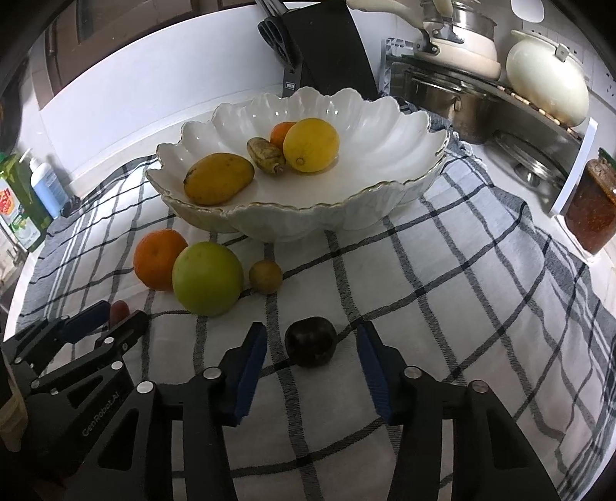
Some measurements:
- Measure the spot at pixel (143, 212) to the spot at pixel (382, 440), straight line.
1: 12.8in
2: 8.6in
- 1
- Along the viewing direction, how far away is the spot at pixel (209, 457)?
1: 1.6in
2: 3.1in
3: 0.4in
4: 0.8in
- 1
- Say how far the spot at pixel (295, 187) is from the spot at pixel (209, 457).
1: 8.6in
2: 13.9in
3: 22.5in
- 1
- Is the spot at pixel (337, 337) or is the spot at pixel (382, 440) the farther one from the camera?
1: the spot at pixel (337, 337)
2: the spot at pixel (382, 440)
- 1
